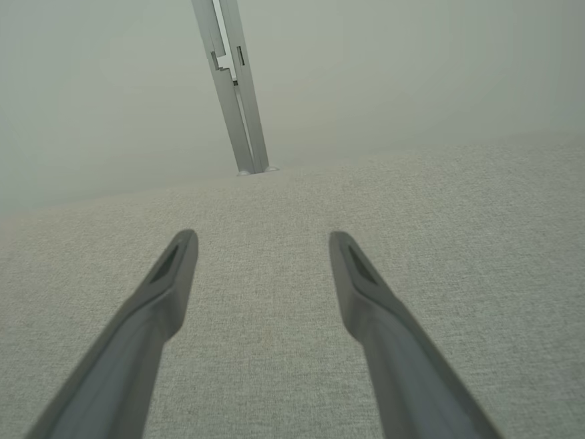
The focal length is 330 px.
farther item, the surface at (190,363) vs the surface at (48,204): surface at (48,204)
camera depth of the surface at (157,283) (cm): 8
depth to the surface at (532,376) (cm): 19
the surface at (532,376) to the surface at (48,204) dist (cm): 102
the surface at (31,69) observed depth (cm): 63
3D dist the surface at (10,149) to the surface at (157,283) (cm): 95
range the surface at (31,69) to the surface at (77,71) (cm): 11
